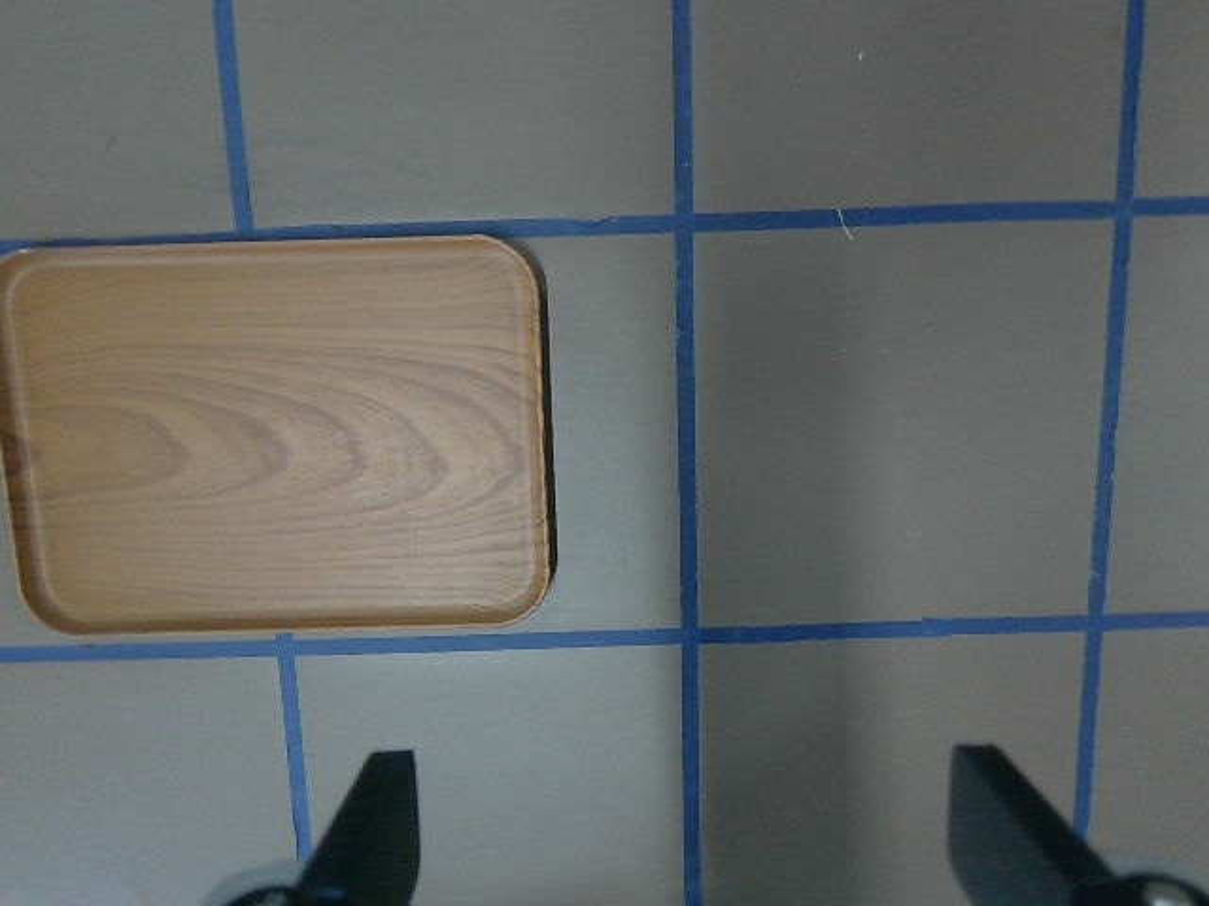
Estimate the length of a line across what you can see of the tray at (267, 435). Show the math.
Real size ~ 22.4 cm
Edges: (269, 242), (280, 627)
Size in the image = sqrt((280 - 269)**2 + (627 - 242)**2) = 385 px
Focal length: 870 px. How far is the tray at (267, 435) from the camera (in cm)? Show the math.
Distance from the camera = focal length * real size / size in the image = 870 * 22.4 / 385 = 50.6 cm
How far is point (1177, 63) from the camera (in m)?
0.47
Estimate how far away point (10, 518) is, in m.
0.51
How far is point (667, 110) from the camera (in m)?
0.47
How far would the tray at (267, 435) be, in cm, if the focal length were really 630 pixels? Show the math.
Distance from the camera = focal length * real size / size in the image = 630 * 22.4 / 385 = 36.7 cm
